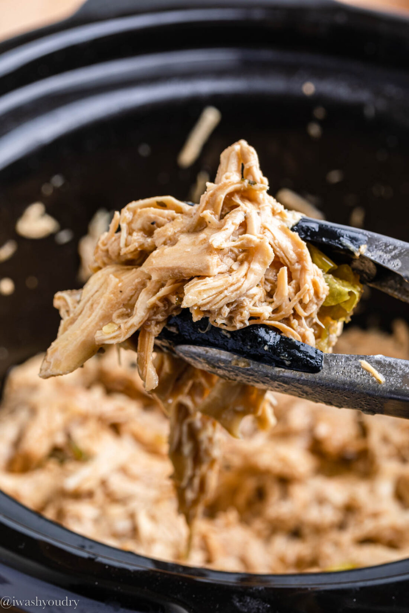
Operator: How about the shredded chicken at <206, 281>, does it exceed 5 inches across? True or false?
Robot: False.
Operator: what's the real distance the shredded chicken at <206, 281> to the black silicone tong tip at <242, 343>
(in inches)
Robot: Approx. 1.0 inches.
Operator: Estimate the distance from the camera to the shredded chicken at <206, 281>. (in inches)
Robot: Approx. 11.0 inches.
